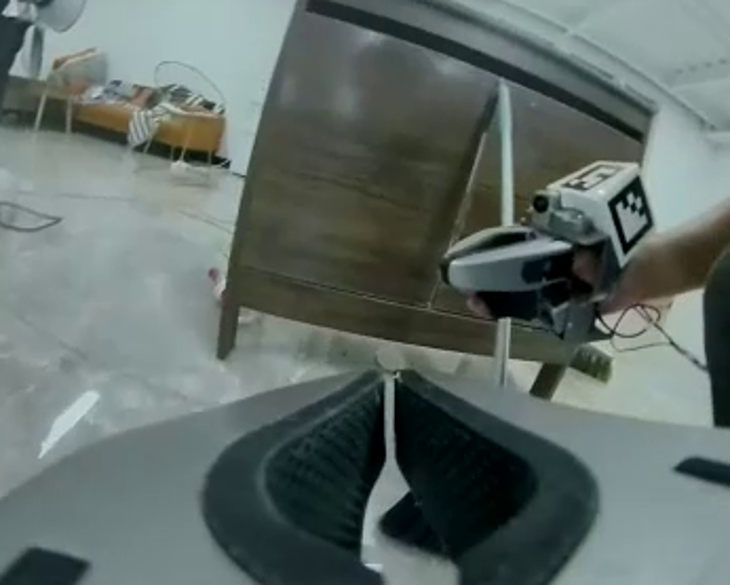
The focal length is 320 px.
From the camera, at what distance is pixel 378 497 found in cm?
45.2

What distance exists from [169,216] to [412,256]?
48.27 inches

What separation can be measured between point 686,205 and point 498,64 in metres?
5.497

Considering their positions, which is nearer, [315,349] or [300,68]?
[300,68]

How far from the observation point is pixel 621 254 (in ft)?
0.699

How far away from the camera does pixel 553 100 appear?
0.469m

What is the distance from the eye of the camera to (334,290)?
1.942 ft

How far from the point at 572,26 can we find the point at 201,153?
14.559ft

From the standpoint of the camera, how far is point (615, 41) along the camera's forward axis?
2.343m

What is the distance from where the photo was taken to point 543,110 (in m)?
0.478

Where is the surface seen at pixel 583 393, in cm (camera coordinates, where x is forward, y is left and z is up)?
(85.7, -63.9, -33.5)

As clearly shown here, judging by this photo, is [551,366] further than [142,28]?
No

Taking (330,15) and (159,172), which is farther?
(159,172)

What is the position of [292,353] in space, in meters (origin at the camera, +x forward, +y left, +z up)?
(0.740, 0.164, -0.142)

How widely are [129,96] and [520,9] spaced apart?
4.536 meters

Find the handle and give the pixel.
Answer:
(505, 157)

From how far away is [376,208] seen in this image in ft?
1.766

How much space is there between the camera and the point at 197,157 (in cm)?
287.3
